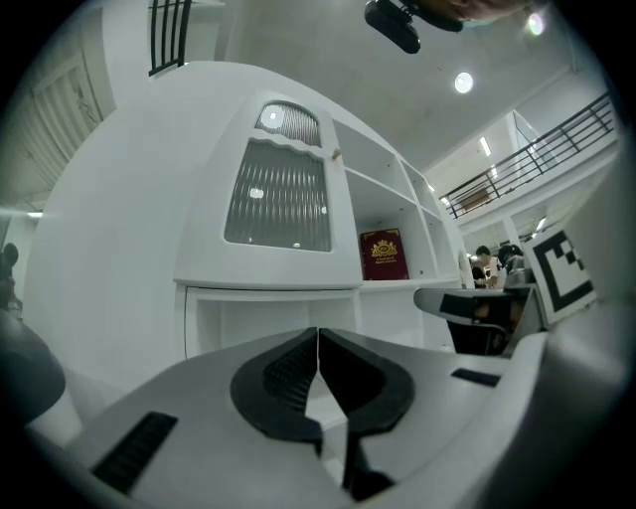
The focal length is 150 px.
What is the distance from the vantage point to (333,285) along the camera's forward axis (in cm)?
24.6

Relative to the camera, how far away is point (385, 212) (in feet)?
2.00

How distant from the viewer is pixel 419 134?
3.74 metres

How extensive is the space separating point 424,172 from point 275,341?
6.96 m

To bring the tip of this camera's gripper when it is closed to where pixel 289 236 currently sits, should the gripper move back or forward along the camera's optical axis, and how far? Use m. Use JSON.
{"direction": "forward", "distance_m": 0.135}

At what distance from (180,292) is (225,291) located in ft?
0.21

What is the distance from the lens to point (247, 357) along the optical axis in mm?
64

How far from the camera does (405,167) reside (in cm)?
70.1

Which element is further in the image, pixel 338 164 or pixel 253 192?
pixel 338 164

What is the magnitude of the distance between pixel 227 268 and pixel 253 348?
0.14 meters

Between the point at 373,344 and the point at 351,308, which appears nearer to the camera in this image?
the point at 373,344

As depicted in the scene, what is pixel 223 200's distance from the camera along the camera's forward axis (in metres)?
0.20

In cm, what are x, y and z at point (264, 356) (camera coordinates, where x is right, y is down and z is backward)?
(-2.7, 5.2, -6.6)

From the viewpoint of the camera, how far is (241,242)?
207 millimetres

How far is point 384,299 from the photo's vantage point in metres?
0.64

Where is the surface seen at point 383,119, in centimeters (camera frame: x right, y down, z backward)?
(216.0, -439.9, -369.4)

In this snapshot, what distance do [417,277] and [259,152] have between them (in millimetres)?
657

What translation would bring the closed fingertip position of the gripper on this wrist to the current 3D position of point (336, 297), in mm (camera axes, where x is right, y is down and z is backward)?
(26, 25, -150)

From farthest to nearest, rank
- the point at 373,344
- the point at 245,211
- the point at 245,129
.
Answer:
the point at 245,129
the point at 245,211
the point at 373,344

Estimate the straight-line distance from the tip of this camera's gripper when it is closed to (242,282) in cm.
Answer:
13.1

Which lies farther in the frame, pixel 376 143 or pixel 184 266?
pixel 376 143

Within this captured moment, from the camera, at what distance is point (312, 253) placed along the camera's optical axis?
0.24 meters

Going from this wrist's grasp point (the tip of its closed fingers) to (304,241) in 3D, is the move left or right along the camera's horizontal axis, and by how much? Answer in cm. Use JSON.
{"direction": "left", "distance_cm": 2.9}

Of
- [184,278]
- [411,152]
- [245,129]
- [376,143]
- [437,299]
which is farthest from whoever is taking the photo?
[411,152]

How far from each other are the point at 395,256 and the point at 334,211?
381 mm

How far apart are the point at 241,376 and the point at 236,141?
14.59 inches

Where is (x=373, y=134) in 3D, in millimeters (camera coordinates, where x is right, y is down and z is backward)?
(638, -1359, -1383)
